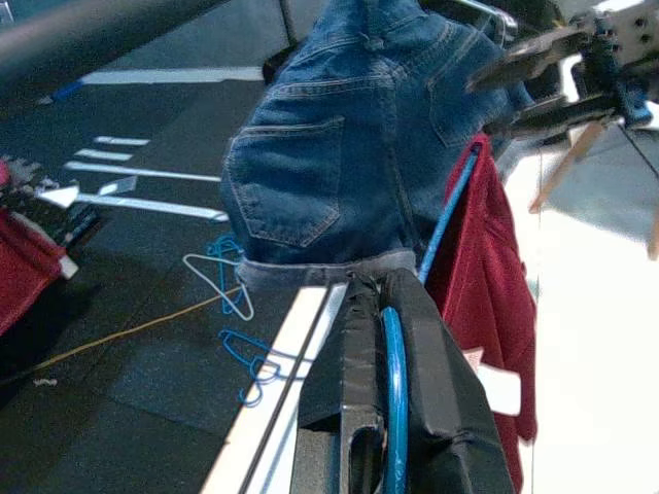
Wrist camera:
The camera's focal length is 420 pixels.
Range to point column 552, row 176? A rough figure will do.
120 cm
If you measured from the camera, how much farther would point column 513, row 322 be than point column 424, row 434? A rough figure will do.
26 cm
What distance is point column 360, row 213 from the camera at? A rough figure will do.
44 cm
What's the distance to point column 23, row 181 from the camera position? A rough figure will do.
101 cm
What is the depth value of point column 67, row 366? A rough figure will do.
107 cm
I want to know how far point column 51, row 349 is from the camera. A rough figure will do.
112 cm
